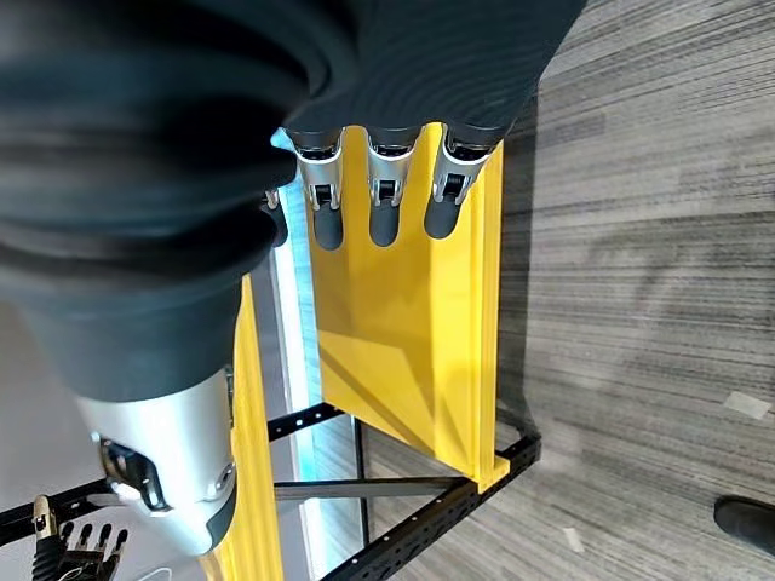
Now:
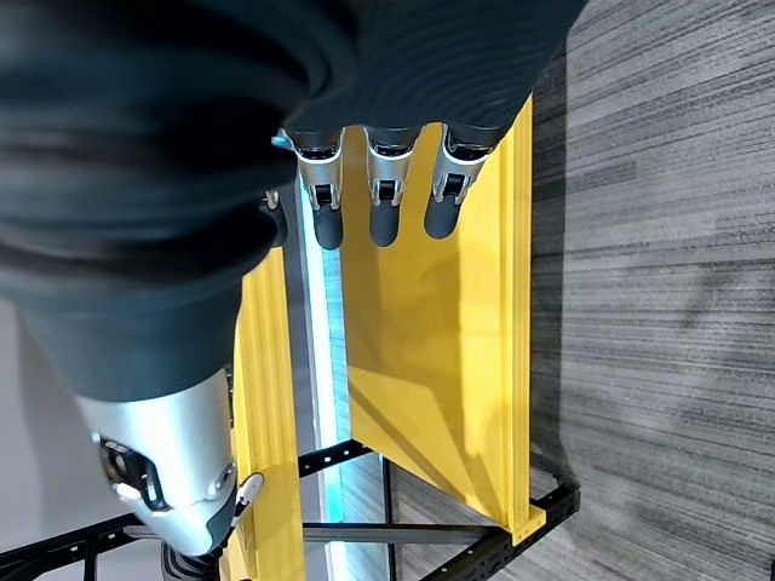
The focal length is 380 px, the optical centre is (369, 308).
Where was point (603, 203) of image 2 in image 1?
[572, 160]
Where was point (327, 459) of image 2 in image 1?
[299, 422]
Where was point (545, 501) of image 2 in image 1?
[509, 452]
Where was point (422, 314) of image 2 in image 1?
[391, 275]
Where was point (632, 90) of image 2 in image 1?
[604, 39]
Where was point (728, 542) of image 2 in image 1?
[676, 484]
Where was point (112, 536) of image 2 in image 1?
[75, 505]
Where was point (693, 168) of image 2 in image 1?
[660, 123]
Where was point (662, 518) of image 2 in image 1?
[617, 463]
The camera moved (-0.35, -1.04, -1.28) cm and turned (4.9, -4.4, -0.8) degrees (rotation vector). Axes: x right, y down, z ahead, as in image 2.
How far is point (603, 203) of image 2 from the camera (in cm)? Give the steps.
Same point in image 1: (572, 160)
Lens distortion: small
With the camera's turn undone = (572, 160) rotated by (-4.9, 4.4, 0.8) degrees = (606, 194)
Shift in y = 194 - 203 = -9 px, too small to triangulate
Depth ≈ 55.1 cm
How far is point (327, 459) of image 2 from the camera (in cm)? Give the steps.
Same point in image 1: (299, 422)
Lens distortion: small
With the camera's turn undone = (299, 422) rotated by (-4.9, 4.4, 0.8) degrees = (325, 456)
Shift in y = 456 - 459 = -3 px, too small to triangulate
Depth ≈ 85.8 cm
